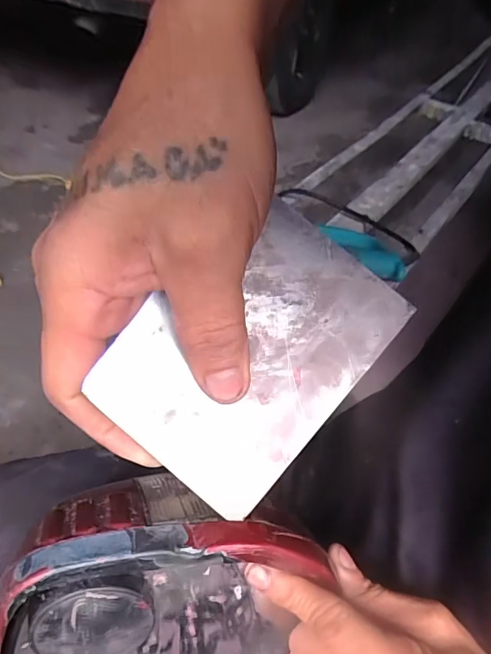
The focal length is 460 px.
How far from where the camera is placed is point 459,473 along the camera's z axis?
0.728 ft

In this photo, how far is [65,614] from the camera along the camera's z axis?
0.550 feet

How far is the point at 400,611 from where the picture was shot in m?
0.198

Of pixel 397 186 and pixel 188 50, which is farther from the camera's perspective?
pixel 397 186

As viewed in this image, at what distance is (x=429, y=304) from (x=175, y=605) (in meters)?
1.161

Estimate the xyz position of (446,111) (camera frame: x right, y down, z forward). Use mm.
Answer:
(485, -474, 1254)

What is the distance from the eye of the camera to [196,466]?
0.604ft

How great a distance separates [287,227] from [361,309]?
0.148 feet

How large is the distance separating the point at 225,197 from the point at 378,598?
0.198m

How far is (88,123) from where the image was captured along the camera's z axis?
2.132 metres

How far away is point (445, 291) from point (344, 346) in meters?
1.132

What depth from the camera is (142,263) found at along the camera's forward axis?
0.514ft

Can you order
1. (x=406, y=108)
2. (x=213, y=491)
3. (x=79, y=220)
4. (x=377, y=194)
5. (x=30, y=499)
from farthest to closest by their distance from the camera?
(x=406, y=108), (x=377, y=194), (x=30, y=499), (x=213, y=491), (x=79, y=220)

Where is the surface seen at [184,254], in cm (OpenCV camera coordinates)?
(-1.8, -1.8, 14.8)

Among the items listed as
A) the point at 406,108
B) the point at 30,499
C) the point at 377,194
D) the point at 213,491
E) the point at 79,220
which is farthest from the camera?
the point at 406,108

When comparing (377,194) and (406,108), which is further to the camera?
(406,108)

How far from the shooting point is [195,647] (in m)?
0.204

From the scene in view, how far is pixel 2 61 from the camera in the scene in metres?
2.238

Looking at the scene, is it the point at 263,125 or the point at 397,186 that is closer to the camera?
the point at 263,125

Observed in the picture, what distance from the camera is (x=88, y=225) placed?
0.488 ft

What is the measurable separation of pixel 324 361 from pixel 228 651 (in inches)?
6.52

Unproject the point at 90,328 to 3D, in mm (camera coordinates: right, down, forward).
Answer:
(-51, 4, 156)

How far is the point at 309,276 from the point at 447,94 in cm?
164.7
